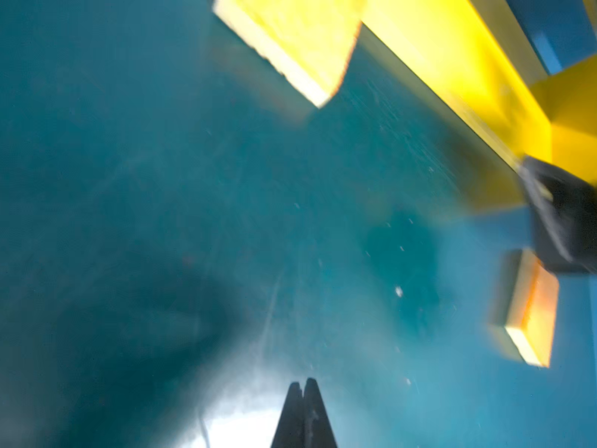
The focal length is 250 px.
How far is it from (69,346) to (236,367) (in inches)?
2.47

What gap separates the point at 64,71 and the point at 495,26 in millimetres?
405

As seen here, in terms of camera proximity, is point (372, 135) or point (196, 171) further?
point (372, 135)

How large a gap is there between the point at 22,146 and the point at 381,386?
0.689 ft

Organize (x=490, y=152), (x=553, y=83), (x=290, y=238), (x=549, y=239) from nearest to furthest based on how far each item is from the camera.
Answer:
1. (x=290, y=238)
2. (x=549, y=239)
3. (x=490, y=152)
4. (x=553, y=83)

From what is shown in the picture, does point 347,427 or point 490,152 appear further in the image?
point 490,152

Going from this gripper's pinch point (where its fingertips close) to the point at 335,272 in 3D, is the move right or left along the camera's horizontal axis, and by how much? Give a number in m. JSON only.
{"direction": "right", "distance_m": 0.022}

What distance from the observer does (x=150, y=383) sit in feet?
0.318

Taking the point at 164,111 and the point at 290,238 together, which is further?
the point at 290,238

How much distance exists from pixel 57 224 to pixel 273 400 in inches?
4.53

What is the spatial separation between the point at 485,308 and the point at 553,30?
17.67 inches

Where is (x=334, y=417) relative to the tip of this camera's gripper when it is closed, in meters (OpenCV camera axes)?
(0.020, 0.048, 0.048)

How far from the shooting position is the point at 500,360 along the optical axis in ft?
0.833

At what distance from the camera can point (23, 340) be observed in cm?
8.2

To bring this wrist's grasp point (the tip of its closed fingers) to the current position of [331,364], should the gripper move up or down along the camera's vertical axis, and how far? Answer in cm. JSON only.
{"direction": "down", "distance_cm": 2.0}

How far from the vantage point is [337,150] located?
0.166 m

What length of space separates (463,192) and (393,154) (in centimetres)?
10.6

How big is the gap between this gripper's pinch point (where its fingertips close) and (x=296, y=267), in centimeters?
6.0

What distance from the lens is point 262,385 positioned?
120 mm

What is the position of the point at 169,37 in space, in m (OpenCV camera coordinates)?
(-0.058, -0.078, 0.121)

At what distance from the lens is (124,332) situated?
0.096 metres

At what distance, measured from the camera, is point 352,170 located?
171mm

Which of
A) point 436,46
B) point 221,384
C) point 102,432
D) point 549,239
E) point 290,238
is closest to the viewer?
point 102,432

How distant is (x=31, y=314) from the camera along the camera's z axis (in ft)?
0.275

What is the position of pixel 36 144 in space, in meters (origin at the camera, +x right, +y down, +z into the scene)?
(-0.092, -0.026, 0.092)

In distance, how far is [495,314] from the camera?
257 millimetres

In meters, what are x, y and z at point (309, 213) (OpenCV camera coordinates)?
(0.007, -0.005, 0.148)
